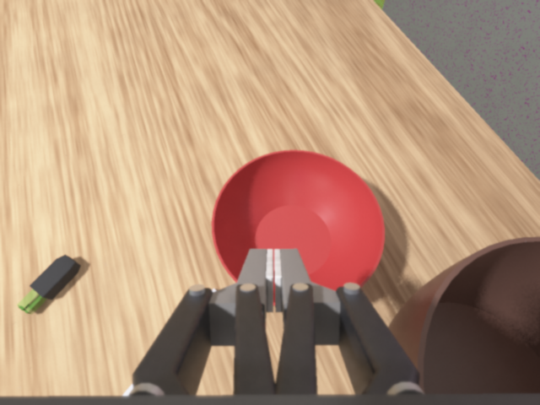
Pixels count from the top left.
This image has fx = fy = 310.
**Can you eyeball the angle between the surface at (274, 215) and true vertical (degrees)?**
89

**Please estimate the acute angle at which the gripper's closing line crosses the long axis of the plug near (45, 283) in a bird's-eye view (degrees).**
56

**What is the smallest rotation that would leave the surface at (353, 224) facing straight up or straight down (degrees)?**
47

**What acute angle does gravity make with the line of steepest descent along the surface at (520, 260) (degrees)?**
3

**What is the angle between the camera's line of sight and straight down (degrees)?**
27

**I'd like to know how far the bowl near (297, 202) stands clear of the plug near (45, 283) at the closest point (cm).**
12.0

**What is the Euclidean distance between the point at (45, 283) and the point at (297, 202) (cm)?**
21.5

